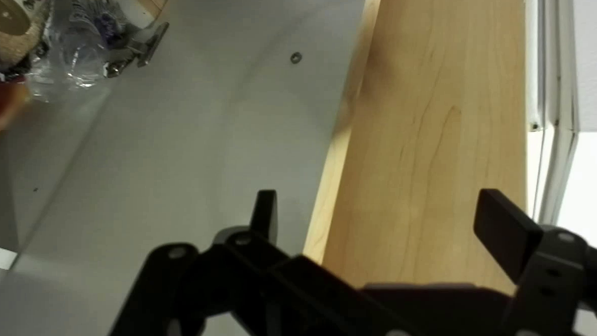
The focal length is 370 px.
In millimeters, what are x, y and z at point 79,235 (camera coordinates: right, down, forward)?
(-175, 54, 302)

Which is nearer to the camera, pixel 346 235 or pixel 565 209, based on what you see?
pixel 346 235

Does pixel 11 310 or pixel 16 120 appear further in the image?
pixel 16 120

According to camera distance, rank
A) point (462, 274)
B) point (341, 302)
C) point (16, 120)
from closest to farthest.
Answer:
point (341, 302), point (462, 274), point (16, 120)

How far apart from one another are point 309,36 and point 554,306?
0.724ft

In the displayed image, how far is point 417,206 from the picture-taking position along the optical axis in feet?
0.719

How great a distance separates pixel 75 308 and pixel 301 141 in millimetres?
194

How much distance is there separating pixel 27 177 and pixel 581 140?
0.524m

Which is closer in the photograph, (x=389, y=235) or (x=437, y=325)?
(x=437, y=325)

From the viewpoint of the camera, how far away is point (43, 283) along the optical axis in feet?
0.967

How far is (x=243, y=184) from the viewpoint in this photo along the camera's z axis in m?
0.220

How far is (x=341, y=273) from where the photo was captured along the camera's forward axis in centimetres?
22.0

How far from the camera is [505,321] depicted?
0.241 ft

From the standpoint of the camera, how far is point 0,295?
321mm

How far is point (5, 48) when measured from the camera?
445 mm

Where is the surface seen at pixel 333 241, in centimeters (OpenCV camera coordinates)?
(2.2, 4.7, 23.3)

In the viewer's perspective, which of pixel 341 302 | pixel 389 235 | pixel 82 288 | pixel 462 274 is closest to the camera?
pixel 341 302

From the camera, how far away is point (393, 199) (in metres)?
0.229

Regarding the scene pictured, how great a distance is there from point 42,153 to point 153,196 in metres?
0.260

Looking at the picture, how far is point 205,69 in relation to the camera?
12.68 inches

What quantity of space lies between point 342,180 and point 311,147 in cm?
5.8

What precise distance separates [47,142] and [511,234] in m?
0.493

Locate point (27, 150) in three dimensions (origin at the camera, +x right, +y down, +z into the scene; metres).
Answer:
(-0.335, -0.022, 0.470)
